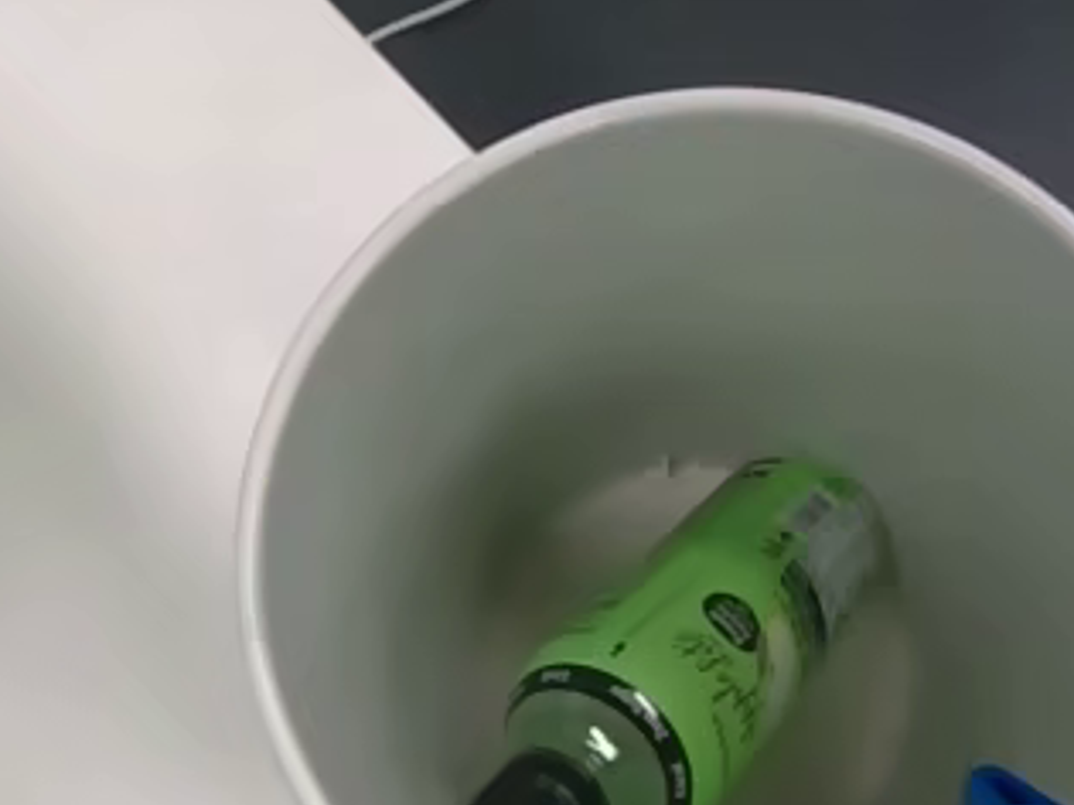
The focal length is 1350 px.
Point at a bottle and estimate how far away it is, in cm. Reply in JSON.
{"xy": [635, 721], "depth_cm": 33.1}
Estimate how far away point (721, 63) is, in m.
1.395
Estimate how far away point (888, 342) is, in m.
0.369
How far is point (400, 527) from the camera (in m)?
0.387
